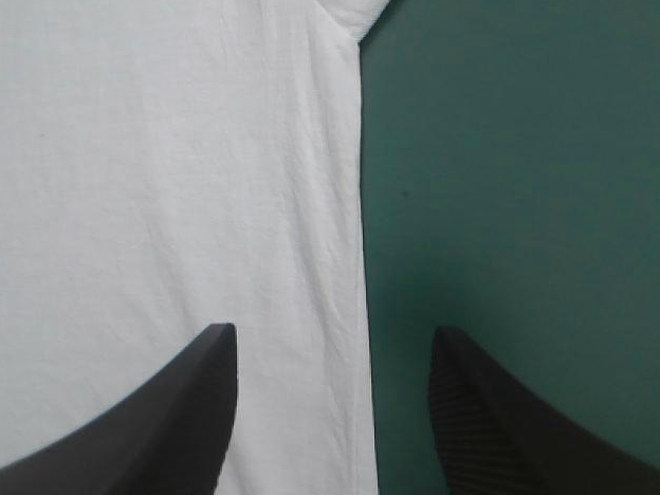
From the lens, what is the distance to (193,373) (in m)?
0.09

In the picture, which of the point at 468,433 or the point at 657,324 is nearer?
the point at 468,433

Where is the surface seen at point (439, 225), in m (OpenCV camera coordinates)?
(0.060, -0.012, 0.286)

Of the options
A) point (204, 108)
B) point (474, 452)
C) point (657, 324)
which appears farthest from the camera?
point (204, 108)

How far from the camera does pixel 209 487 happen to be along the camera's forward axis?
0.10 metres

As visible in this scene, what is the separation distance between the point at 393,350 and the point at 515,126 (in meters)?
0.14

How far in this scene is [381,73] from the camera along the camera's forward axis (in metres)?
0.30

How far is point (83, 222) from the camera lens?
1.062 feet

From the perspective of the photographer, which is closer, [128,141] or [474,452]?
[474,452]

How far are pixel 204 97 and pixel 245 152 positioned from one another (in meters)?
0.05

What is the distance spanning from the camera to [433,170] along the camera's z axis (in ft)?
0.95

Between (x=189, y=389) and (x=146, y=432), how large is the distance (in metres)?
0.01

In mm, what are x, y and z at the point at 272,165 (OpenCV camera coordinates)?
(-33, -47, 300)

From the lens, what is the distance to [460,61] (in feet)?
0.95

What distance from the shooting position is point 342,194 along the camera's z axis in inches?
11.64

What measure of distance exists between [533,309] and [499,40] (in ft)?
0.48

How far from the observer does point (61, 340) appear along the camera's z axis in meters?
0.32

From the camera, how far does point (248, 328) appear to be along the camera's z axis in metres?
0.30

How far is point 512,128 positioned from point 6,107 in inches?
12.54

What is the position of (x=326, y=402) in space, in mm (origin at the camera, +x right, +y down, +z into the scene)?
(-2, 81, 278)

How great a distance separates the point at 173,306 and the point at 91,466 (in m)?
0.25

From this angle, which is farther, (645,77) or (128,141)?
(128,141)

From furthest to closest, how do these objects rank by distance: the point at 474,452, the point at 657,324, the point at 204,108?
the point at 204,108, the point at 657,324, the point at 474,452
